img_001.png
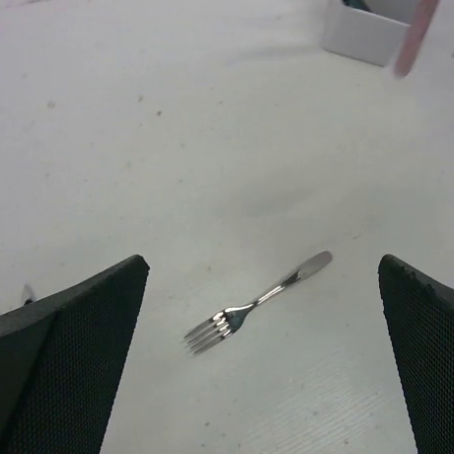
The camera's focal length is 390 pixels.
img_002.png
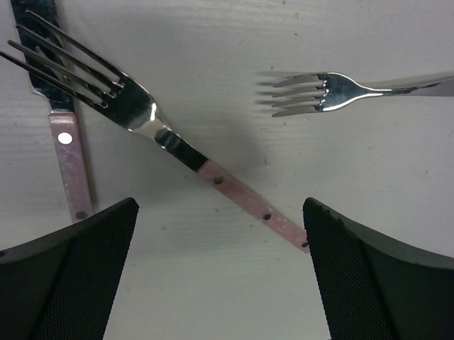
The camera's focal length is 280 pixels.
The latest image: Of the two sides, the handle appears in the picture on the left.
